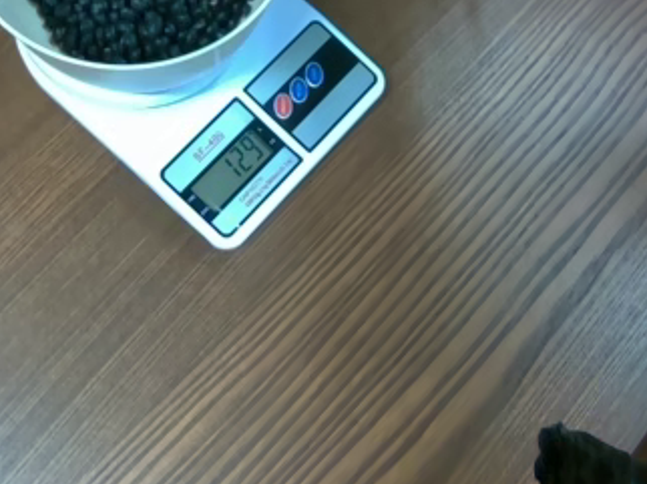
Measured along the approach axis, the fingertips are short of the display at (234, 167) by 0.29 meters.
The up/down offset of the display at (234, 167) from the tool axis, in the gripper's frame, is 0.07 meters down.
